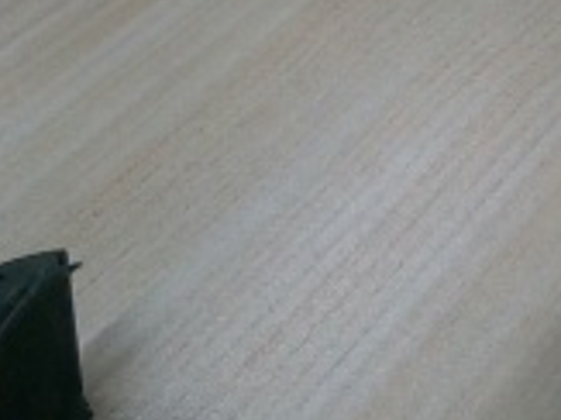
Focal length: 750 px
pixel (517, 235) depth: 0.116 m
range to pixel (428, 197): 0.120 m
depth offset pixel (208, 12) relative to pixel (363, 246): 0.026 m
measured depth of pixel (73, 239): 0.117 m
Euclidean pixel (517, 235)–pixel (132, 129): 0.066 m
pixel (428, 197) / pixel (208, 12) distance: 0.056 m
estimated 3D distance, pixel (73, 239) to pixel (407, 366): 0.054 m
